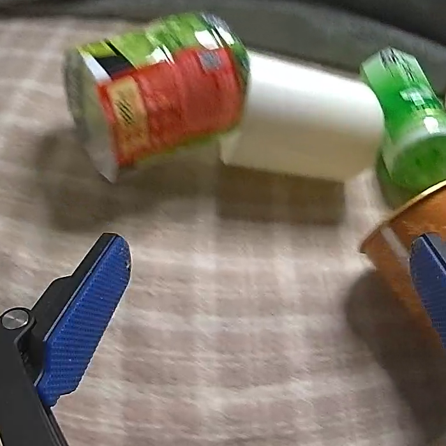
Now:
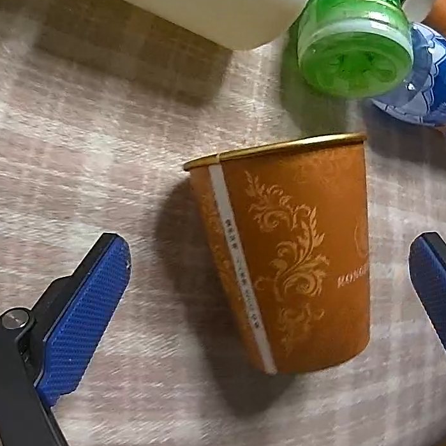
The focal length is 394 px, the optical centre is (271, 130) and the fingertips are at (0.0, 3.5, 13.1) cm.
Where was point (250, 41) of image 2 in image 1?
[354, 172]
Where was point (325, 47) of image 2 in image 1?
[404, 157]
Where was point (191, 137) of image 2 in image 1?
[339, 245]
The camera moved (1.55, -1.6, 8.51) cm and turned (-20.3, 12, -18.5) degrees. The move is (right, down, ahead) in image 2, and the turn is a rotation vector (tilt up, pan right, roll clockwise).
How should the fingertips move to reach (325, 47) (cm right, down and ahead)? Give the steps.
In image 1: (404, 157)
Lens distortion: small
With the camera's turn undone = (404, 157) rotated by (20.3, -12, 18.5) degrees = (327, 46)
Shift in x = 327 - 325 = 2 px, too small to triangulate
Depth by eye ≈ 19.4 cm
Right of the camera = (x - centre x) * depth / focal length = (325 - 271) * 19.4 / 394 = 2.7 cm
Down from the camera = (y - centre y) * depth / focal length = (47 - 130) * 19.4 / 394 = -4.1 cm
From the fingertips = (right, down, depth) - fingertips = (2.7, -4.1, 19.4) - (0.0, 3.5, 13.1) = (2.7, -7.6, 6.3) cm
Is that point where the fingertips would close? no
